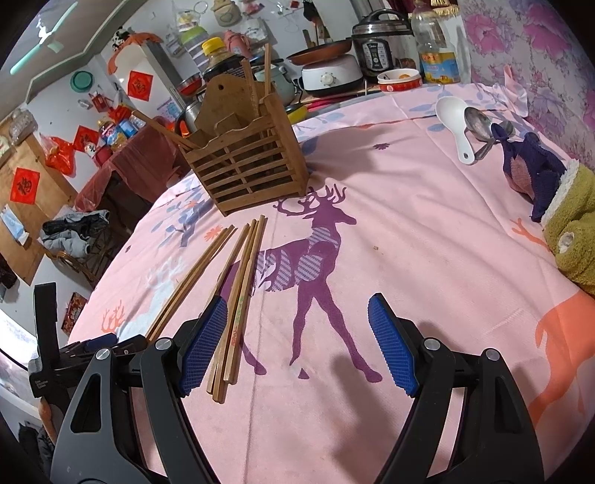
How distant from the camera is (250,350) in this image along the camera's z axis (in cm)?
16.8

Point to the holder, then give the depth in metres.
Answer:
[245, 171], 0.293 metres

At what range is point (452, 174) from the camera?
211mm

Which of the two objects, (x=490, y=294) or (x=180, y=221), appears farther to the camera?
(x=180, y=221)

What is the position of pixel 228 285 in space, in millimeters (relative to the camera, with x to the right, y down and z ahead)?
(-74, 51, 232)

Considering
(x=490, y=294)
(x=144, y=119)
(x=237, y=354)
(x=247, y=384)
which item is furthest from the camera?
(x=144, y=119)

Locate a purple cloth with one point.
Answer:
[531,171]

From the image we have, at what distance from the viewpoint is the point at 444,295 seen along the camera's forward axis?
0.133 metres

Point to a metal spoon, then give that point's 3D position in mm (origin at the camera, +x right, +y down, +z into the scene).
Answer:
(479, 123), at (278, -174, 233)

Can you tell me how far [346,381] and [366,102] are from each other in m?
0.532

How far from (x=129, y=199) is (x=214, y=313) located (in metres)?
2.650

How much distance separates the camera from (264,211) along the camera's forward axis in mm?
311

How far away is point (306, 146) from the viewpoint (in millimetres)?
401

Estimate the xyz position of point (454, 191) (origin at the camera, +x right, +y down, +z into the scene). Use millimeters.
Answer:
(162, -48, 193)

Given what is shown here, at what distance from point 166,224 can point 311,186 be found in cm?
33.6

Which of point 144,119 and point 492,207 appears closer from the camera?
point 492,207

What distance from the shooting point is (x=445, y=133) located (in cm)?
27.6

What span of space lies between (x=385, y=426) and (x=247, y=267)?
19.2cm

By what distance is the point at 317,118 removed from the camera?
1.610 ft

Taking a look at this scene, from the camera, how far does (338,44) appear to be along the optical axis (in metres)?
0.547

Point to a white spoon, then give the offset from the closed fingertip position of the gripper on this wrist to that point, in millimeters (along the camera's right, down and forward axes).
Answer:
(455, 123), offset (256, -223, 144)
